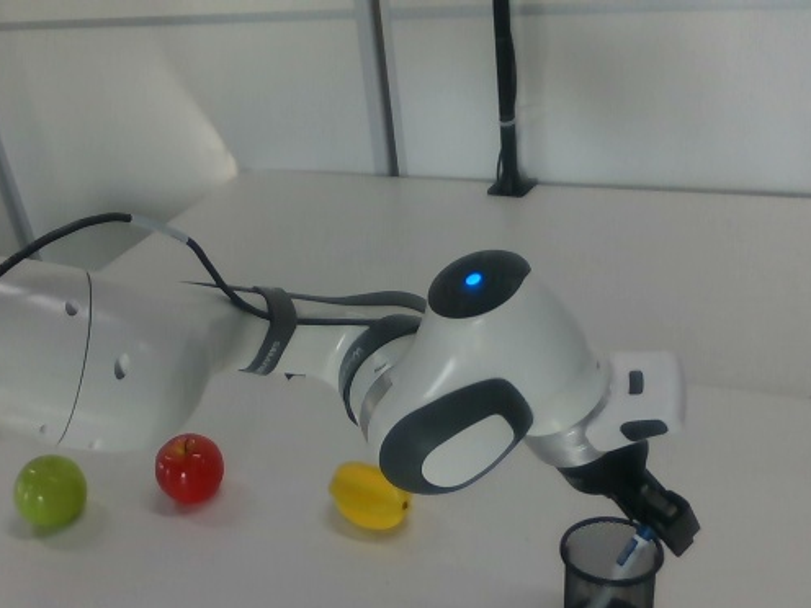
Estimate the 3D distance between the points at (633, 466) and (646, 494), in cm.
3.4
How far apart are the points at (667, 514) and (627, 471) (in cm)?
4.7
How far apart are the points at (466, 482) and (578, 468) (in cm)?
11.5
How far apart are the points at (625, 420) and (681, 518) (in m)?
0.124
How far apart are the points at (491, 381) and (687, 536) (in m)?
0.262
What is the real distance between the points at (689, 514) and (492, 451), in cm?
20.5
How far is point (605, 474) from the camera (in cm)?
76.9
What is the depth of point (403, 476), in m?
0.693
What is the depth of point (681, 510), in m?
0.780
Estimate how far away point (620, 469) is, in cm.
77.1
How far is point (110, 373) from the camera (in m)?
0.562
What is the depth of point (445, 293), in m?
0.667
